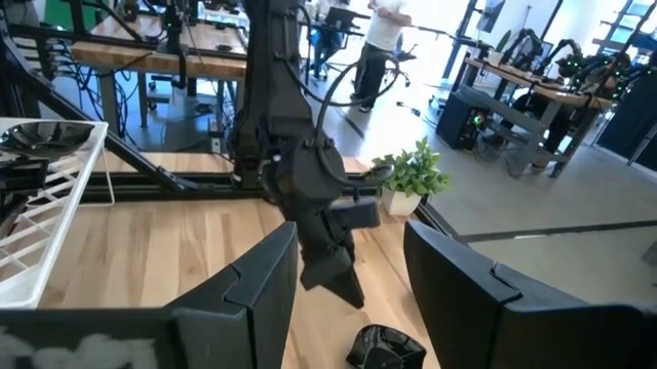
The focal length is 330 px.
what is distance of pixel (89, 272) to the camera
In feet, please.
1.5 feet
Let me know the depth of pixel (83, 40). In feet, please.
4.6 feet
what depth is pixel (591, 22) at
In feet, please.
12.3 feet
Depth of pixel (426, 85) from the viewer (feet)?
16.7 feet
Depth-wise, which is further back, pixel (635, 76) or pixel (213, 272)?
pixel (635, 76)
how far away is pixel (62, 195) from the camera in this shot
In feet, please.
1.4 feet
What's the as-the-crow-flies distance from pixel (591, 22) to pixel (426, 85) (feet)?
6.6 feet
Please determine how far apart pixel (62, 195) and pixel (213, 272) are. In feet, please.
0.7 feet
